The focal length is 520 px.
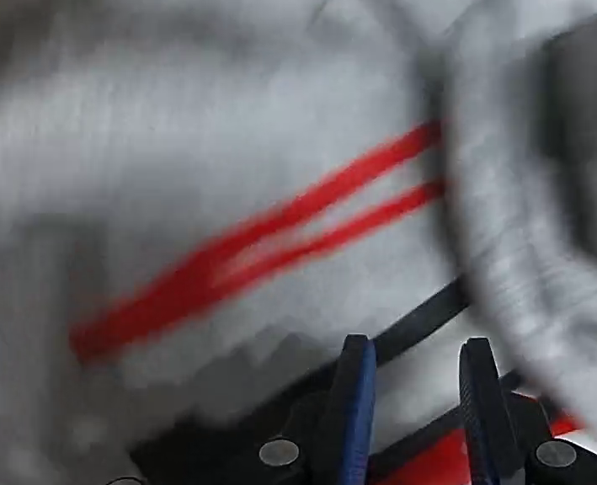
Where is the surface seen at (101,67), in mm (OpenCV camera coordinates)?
(-84, -69, 193)

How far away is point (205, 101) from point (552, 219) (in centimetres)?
13.6

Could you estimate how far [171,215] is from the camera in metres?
0.170

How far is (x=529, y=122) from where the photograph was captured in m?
0.169

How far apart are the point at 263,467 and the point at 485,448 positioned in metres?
0.038

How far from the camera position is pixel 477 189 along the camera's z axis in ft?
0.565

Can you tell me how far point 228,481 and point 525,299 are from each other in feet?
0.401

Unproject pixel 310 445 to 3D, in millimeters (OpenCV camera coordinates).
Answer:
(1, 36, 86)

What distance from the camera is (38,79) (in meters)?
0.187

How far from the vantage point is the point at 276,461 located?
80mm

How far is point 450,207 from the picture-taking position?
18.4 centimetres

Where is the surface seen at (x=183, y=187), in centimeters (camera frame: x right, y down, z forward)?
(-4.0, -1.9, 17.6)

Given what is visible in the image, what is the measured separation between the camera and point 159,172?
0.177m

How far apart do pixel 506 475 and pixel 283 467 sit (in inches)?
1.41

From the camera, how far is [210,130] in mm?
187

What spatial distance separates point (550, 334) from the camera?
0.159 meters

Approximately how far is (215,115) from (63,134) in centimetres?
6.0
